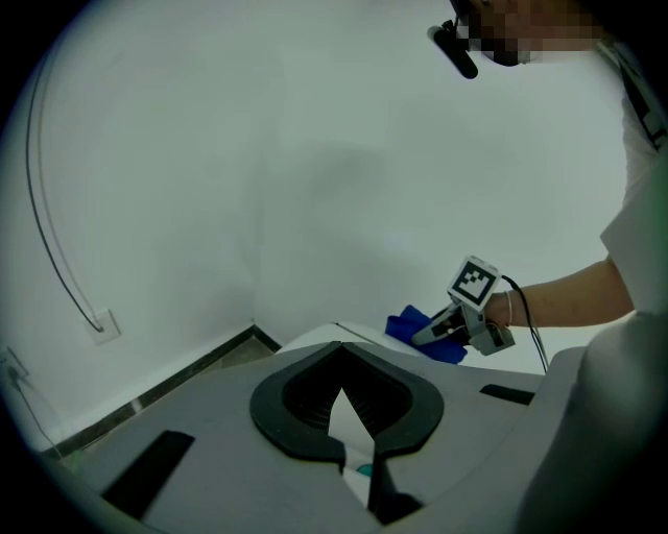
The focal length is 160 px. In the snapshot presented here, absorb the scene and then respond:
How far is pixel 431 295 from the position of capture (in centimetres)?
41.4

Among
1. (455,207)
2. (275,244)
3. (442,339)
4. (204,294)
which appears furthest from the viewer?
(275,244)

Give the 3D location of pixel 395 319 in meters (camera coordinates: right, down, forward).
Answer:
(0.117, 0.107, 0.294)

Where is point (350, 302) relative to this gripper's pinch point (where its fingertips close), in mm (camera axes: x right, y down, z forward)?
(38, 70, 406)

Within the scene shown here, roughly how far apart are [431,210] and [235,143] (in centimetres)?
56.6

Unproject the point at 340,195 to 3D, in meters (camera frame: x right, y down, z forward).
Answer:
(0.014, -0.214, 0.451)

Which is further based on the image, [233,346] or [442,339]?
[233,346]

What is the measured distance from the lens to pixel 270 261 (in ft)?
1.982

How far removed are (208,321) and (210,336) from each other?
8.5 centimetres

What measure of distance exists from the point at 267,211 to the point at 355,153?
371 mm

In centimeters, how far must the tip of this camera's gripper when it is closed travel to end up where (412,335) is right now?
22.9

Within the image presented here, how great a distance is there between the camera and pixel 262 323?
0.710 meters

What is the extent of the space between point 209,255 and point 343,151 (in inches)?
20.49

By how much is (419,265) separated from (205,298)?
695mm

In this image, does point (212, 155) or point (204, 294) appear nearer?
point (212, 155)

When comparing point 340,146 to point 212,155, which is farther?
point 340,146

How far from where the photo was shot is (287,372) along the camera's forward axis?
0.066 meters

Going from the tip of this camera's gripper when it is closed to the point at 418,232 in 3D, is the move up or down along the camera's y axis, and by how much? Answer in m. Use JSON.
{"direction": "up", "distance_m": 0.147}

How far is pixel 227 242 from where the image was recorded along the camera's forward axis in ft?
1.484

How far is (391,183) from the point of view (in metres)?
0.391

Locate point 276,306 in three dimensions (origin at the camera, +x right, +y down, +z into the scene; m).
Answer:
(-0.263, 0.174, 0.649)

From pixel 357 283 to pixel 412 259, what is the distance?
7.18 inches

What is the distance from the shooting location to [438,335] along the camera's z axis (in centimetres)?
23.1

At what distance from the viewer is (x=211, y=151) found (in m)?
0.276

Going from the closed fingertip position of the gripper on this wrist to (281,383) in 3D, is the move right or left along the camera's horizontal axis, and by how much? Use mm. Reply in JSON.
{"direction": "left", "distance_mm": 32}

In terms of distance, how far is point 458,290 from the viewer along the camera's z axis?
0.673 feet

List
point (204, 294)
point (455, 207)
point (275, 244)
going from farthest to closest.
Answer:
point (275, 244), point (204, 294), point (455, 207)
